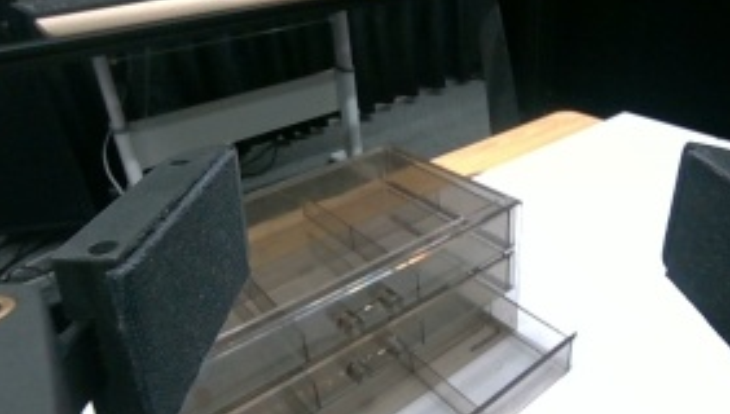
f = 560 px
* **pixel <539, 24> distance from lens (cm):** 138.2
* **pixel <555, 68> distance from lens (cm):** 144.1
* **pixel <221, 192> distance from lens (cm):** 9.8
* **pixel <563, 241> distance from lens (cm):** 46.9
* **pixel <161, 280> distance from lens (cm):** 7.9
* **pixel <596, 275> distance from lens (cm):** 42.3
